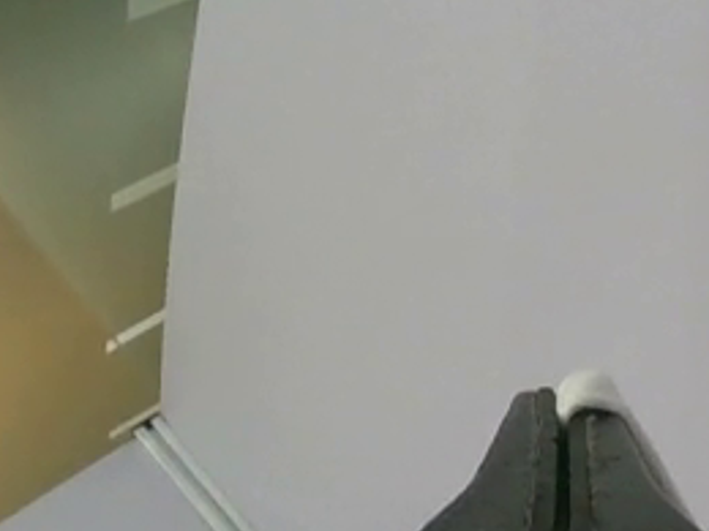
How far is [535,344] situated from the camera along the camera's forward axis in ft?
1.514

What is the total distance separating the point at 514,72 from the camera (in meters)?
0.421

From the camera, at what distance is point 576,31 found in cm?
39.0

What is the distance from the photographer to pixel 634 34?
14.57 inches

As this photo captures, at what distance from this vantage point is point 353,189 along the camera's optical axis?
1.746 feet

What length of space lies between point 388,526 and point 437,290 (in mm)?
179

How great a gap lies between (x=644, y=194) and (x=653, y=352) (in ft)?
0.205

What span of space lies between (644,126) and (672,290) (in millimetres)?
60

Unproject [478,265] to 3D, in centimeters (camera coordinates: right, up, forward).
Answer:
(5.1, -0.1, 47.4)

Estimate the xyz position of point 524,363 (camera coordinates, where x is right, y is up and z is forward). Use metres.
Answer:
(0.071, -0.043, 0.470)

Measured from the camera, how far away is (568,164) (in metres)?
0.413

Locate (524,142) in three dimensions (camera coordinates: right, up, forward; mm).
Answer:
(64, 47, 429)

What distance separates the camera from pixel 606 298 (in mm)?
418

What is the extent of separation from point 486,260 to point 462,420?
3.72 inches

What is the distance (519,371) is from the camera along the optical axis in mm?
476

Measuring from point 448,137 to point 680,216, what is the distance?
120mm

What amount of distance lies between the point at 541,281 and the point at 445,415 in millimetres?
114

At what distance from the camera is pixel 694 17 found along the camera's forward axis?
1.141ft
